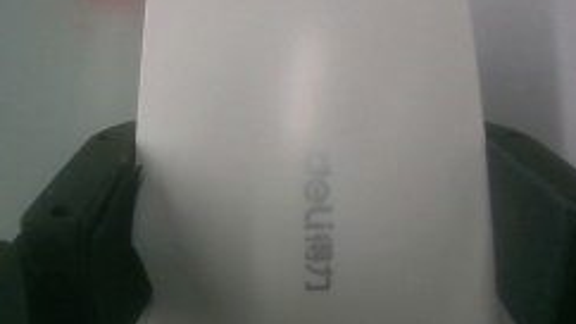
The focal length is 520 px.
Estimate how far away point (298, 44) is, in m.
0.082
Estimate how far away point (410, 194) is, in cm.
7.5
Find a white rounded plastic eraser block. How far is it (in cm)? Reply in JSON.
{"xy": [315, 241], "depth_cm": 7.2}
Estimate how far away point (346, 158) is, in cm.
7.6
